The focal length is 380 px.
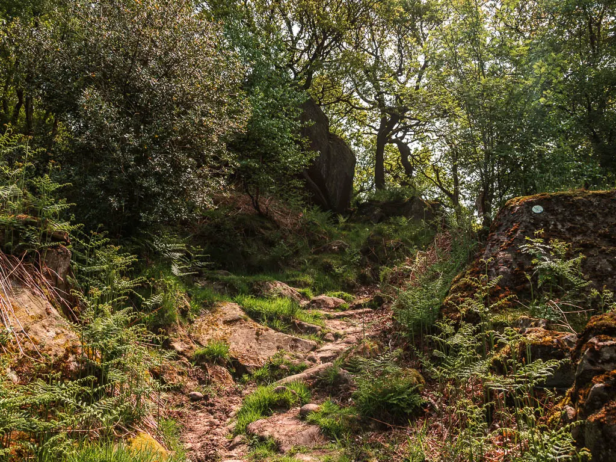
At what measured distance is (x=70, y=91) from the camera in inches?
267

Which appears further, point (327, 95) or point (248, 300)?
point (327, 95)

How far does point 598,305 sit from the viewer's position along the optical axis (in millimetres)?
3916

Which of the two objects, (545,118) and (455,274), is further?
(545,118)

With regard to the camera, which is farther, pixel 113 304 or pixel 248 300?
pixel 248 300

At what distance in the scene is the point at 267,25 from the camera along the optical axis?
47.2 feet

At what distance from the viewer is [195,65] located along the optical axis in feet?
25.7

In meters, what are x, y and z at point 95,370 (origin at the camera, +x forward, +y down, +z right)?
(3.83, 1.42, -2.15)

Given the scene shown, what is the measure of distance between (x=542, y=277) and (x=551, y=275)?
35 cm

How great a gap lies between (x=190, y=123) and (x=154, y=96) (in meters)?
0.76

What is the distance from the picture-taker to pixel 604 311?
3.88m

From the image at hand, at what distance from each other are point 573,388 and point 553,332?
96cm

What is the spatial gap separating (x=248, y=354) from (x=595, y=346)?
197 inches

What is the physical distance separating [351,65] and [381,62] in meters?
2.94

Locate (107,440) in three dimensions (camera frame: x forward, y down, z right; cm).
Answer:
(334, 186, -178)

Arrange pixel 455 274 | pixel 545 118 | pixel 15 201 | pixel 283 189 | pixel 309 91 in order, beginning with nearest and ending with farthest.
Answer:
pixel 15 201 < pixel 455 274 < pixel 545 118 < pixel 283 189 < pixel 309 91

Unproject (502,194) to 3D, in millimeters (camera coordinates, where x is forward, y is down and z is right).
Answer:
(7613, -735, 3916)

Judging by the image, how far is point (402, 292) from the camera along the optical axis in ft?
20.6

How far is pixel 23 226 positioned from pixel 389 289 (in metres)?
6.78

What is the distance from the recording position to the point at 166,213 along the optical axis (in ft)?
22.9

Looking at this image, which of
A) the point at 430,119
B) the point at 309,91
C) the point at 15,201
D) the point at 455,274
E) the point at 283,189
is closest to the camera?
the point at 15,201

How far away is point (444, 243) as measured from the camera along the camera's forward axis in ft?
26.5

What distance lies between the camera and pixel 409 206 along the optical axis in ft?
51.4
